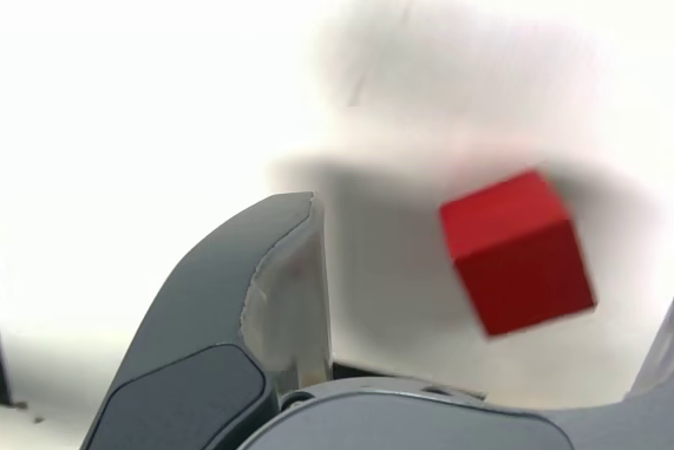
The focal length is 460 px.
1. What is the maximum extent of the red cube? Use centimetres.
About 5 cm.
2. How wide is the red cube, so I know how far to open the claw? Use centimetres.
About 4 cm.
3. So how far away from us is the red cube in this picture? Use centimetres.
About 15 cm.
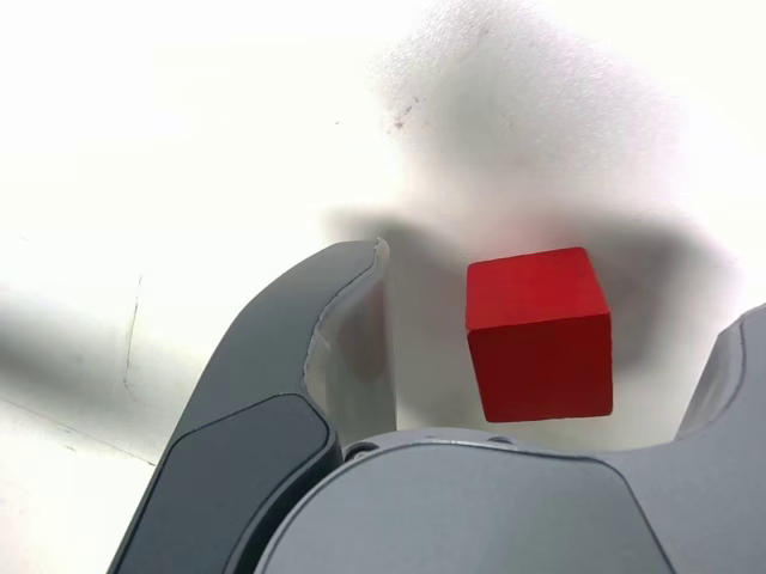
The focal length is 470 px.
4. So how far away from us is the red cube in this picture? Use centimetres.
About 12 cm.
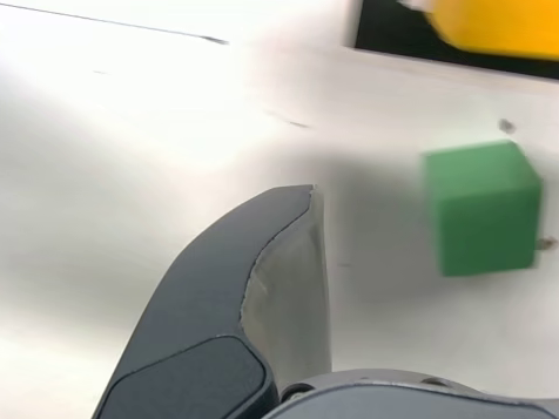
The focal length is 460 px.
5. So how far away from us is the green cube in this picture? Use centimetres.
About 18 cm.
